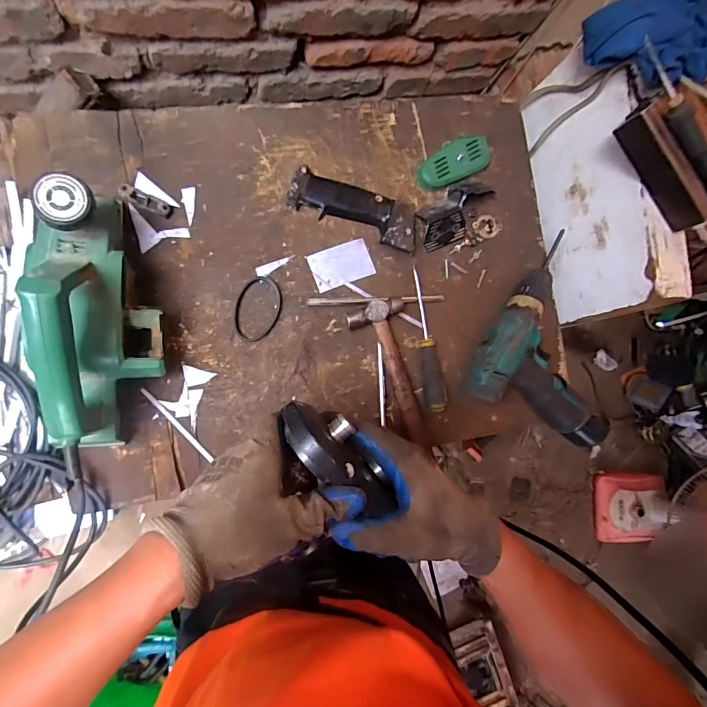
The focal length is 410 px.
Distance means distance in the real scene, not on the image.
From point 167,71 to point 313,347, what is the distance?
52.0 centimetres

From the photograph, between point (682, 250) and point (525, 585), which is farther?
point (682, 250)

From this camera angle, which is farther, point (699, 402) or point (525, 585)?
point (699, 402)

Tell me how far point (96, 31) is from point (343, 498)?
707 millimetres

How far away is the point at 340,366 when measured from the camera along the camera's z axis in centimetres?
53.4

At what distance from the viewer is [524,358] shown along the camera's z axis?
0.56 m

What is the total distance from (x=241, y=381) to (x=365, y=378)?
0.528 ft

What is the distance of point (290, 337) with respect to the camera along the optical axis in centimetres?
52.2

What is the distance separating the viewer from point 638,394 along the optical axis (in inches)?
62.17

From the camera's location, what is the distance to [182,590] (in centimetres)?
22.2

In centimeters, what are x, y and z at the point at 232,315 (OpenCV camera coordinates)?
(-15.5, -4.4, 50.6)

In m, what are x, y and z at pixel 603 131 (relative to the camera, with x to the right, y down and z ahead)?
(0.319, -0.283, 0.598)

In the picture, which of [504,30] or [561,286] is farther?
[504,30]

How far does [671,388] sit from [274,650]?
174.0 cm

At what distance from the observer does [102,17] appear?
0.55m

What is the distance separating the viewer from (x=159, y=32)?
59.5 cm

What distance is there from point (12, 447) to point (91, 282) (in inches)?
8.68

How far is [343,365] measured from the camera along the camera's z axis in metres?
0.54

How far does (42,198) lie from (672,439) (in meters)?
1.85

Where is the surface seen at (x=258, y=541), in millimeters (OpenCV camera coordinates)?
(-61, 120, 243)

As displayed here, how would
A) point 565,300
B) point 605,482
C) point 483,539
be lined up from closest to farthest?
point 483,539
point 565,300
point 605,482

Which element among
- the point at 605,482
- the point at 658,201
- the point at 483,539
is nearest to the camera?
the point at 483,539

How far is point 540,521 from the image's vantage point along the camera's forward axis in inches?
57.98
